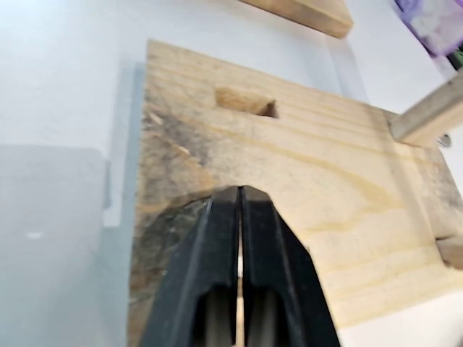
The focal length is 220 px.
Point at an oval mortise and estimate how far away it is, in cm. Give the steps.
Pixel: (241, 100)
Edges: (215, 94), (275, 107)
Span in the image = √((275 − 215)² + (107 − 94)²) = 61 px
Physical span ≈ 3.8 cm
Distance from the camera = focal length × physical span ÷ span in the image = 220 × 3.8 ÷ 61 = 13.7 cm
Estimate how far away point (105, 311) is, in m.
0.088
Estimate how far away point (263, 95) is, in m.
0.132
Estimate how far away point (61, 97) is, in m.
0.110
